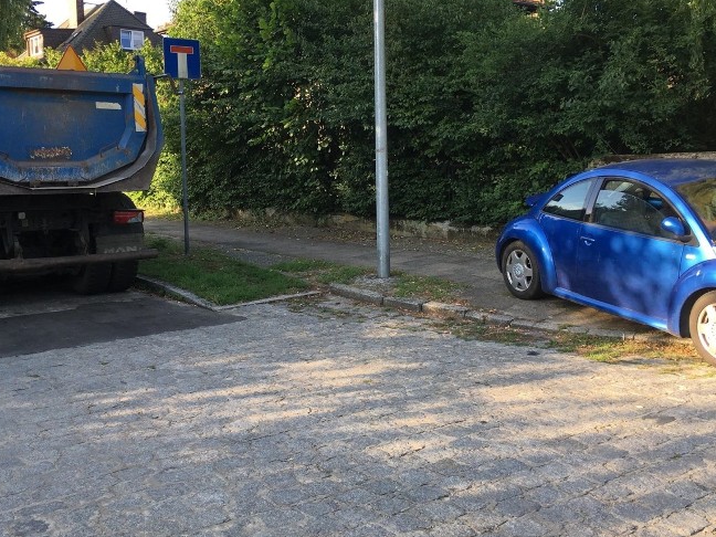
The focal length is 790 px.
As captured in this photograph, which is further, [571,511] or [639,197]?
[639,197]

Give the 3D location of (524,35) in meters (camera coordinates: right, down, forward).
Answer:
(2.27, -3.18, 10.76)

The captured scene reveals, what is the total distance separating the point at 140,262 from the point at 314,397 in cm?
686

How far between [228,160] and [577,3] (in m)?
9.07

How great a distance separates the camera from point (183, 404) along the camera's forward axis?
214 inches

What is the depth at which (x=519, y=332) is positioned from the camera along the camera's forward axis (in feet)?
24.8

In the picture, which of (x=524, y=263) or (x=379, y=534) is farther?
(x=524, y=263)

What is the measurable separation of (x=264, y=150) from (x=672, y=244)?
11.3 m

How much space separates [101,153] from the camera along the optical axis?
360 inches

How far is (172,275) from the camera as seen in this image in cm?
1050

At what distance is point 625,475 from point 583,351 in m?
2.71

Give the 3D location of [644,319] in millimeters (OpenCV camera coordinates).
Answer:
(2422, 431, 6787)

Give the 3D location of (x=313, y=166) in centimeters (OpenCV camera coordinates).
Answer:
(-86, -196, 1506)

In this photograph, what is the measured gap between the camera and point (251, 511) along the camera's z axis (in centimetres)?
379

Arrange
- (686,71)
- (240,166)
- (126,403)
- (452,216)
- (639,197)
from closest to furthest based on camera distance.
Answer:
(126,403)
(639,197)
(686,71)
(452,216)
(240,166)

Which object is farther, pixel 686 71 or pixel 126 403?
pixel 686 71

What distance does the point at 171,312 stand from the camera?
29.2 feet

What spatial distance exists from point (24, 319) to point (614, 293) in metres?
6.13

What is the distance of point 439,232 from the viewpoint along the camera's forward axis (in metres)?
13.2

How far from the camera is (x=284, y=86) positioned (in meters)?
15.1

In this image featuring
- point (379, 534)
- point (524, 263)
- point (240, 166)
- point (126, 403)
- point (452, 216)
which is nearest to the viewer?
point (379, 534)

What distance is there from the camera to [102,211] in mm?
9428

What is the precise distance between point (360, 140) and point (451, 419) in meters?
9.61
